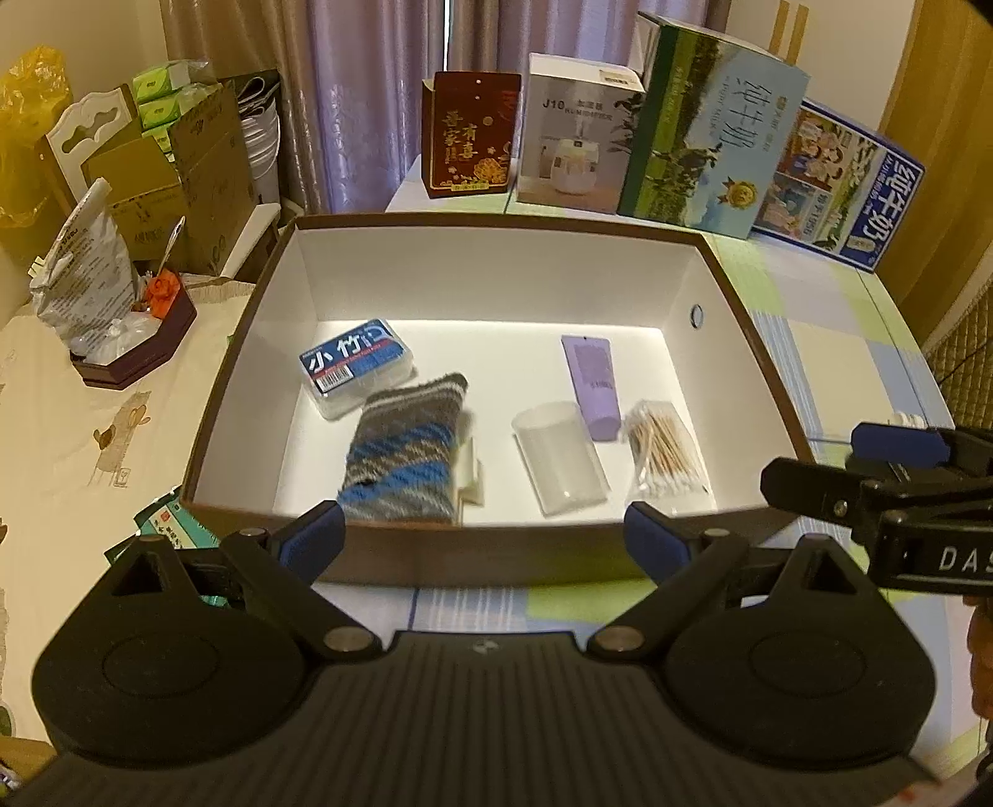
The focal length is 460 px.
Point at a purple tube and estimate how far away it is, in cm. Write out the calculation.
Pixel: (594, 385)
Edges: (574, 390), (614, 384)
Apparent size = √((614 - 574)² + (390 - 384)²) = 40 px
Actual size ≈ 3.3 cm
Depth = focal length × actual size / apparent size = 460 × 3.3 / 40 = 38.0 cm
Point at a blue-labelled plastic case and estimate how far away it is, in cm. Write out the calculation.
Pixel: (355, 365)
Edges: (308, 392), (403, 342)
Apparent size = √((403 - 308)² + (392 - 342)²) = 107 px
Actual size ≈ 8.4 cm
Depth = focal length × actual size / apparent size = 460 × 8.4 / 107 = 36.1 cm
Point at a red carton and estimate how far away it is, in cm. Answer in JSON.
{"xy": [468, 143], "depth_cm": 50.1}
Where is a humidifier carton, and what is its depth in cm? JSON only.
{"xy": [578, 133], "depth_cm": 47.3}
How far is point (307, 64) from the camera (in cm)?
108.4
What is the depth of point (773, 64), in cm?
34.8
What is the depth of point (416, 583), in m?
0.267
